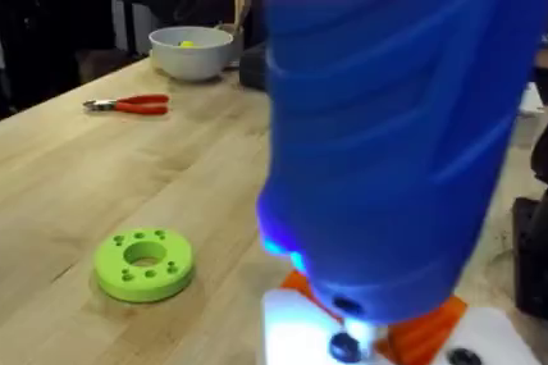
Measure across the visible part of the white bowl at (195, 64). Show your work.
True size ≈ 14.2 cm
Opposite edges: (151, 54), (231, 54)
Apparent size = 231 − 151 = 80 px
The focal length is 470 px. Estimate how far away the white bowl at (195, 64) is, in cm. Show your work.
Distance = focal length × true size / apparent size = 470 × 14.2 / 80 = 83.4 cm
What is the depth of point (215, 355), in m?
0.358
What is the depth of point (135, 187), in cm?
55.6
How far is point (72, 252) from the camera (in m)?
0.453
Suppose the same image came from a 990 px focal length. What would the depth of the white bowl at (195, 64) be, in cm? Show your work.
Distance = focal length × true size / apparent size = 990 × 14.2 / 80 = 175.7 cm
